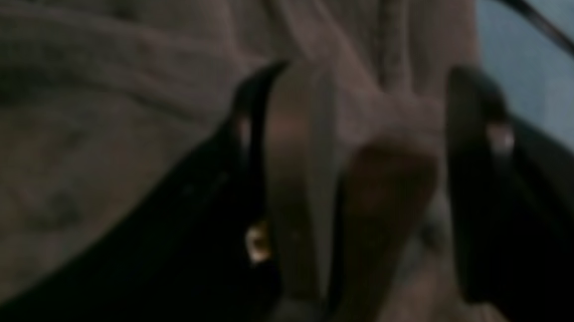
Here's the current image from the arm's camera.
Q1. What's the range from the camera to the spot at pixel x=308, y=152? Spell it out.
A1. Eighty-five millimetres.

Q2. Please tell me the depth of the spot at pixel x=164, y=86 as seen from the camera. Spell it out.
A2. One hundred thirty-two millimetres.

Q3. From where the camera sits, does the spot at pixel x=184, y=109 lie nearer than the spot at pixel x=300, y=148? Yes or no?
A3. No.

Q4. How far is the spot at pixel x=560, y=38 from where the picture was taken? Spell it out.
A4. One hundred forty-three millimetres.

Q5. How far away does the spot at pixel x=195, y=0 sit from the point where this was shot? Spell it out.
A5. One hundred thirty-three millimetres.

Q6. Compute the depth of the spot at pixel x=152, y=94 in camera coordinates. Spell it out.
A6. One hundred thirty-three millimetres.

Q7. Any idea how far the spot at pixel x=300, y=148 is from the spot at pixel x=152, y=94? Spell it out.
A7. Sixty-one millimetres.

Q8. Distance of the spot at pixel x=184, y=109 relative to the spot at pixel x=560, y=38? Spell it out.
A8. One hundred two millimetres.

